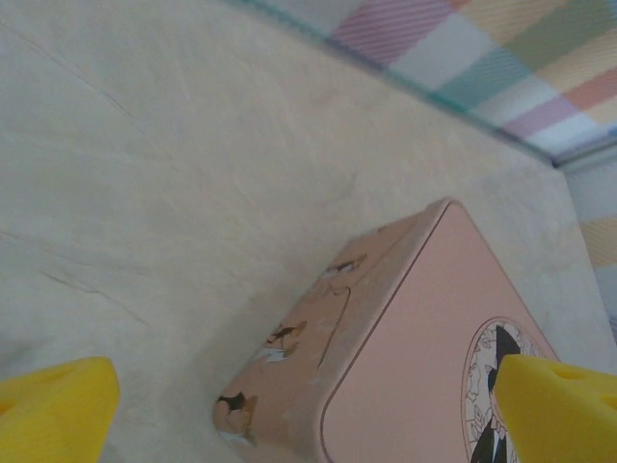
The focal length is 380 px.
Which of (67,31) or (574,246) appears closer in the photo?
(67,31)

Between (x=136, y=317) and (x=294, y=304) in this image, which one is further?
(x=294, y=304)

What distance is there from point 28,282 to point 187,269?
7.2 centimetres

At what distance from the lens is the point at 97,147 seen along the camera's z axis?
19.7 cm

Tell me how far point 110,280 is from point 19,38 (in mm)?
130

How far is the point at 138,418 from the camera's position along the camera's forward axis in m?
0.174

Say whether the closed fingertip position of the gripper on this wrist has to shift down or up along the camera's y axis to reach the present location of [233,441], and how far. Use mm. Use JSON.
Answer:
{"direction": "down", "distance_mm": 65}

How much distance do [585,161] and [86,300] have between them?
32.91 inches

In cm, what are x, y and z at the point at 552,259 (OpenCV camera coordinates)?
(36.2, 3.9, 54.3)

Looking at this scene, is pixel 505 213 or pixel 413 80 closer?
pixel 413 80

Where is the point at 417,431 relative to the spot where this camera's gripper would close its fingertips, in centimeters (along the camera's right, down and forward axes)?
(4.9, 5.0, 6.8)

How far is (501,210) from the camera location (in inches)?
18.98

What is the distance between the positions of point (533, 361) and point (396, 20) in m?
0.368

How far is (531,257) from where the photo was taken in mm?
500

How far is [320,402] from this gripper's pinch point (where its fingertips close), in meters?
0.051

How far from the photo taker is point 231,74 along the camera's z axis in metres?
0.268

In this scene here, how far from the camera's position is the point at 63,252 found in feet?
0.571

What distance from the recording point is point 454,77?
45.9 cm

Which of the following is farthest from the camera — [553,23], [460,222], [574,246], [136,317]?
[574,246]

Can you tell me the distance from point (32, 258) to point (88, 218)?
30 millimetres

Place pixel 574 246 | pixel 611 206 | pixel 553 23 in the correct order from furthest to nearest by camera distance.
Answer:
pixel 611 206 > pixel 574 246 > pixel 553 23

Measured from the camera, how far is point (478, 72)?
1.491 ft

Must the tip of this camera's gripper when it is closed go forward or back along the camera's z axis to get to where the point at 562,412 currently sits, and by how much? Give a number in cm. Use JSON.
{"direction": "back", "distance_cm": 2.2}

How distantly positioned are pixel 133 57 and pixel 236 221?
0.378 feet

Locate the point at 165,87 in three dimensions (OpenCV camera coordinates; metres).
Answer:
(-0.085, -0.090, 0.232)

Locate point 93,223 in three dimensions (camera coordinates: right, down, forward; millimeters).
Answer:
(-103, -5, 185)

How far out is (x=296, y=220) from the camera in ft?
0.875
